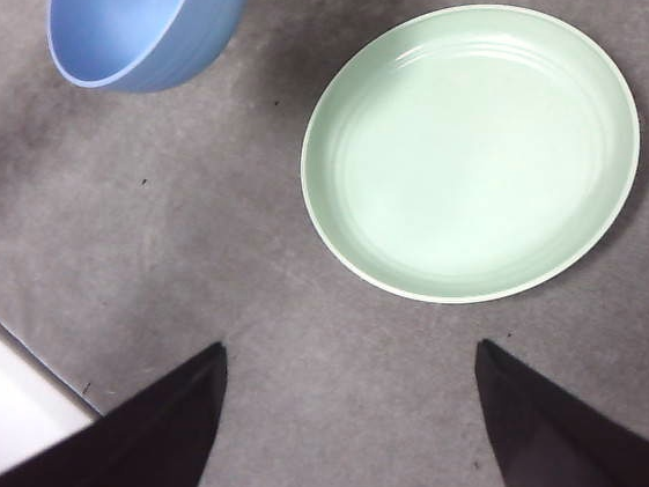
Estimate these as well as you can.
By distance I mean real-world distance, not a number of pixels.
Give an estimate of the distance between the spot at (541,109) and the spot at (144,203). Round it. Write numbers in words.
Answer: thirty centimetres
Find the depth of the spot at (286,406). Round it. Write numbers in words.
Answer: thirty-two centimetres
Tell me the distance between the spot at (87,113) and the spot at (551,122). Round it. Write numbers in words.
Answer: thirty-eight centimetres
How far from the camera would you say the spot at (144,203) is? Round it. Write numbers in words.
Answer: forty-one centimetres
